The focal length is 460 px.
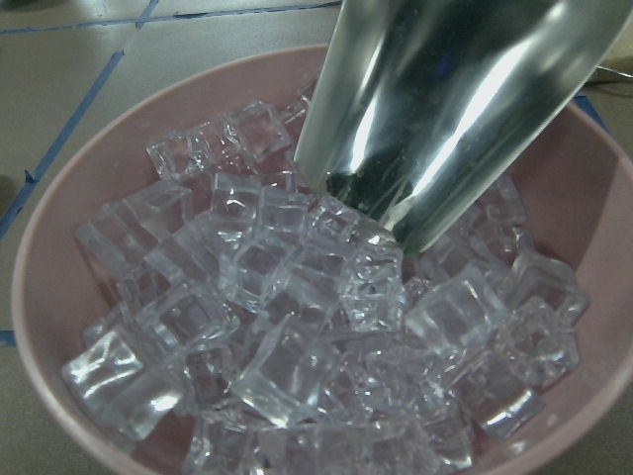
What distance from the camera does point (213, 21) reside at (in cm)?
49.6

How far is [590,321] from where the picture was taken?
0.158 metres

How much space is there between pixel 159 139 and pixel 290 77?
0.242 ft

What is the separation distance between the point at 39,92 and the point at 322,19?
11.17 inches

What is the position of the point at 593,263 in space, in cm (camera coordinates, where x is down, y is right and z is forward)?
(0.9, 10.4, 17.2)

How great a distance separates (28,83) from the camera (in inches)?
17.47

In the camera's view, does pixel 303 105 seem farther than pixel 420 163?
Yes

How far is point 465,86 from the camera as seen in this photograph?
163 millimetres

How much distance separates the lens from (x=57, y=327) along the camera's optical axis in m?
0.167

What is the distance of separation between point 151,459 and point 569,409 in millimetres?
121

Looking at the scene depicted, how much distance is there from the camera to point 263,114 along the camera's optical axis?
9.37 inches

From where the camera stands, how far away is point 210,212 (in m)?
0.217

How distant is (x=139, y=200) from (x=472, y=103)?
0.476 feet

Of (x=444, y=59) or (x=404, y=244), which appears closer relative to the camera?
(x=444, y=59)

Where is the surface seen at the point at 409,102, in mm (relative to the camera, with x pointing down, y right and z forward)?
(-52, 35, 172)

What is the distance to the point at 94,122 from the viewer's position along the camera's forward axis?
15.21 inches

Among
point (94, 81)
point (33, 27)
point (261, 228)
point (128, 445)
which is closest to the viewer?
point (128, 445)

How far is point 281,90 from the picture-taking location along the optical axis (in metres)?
0.241

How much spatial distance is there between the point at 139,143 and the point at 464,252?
0.511 feet

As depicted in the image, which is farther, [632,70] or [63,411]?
[632,70]

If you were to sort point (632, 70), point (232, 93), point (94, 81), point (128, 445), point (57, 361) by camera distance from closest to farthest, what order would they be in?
point (128, 445) → point (57, 361) → point (232, 93) → point (632, 70) → point (94, 81)

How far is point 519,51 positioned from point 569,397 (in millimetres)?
112

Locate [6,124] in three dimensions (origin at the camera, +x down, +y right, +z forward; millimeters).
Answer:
(-101, -270, 398)
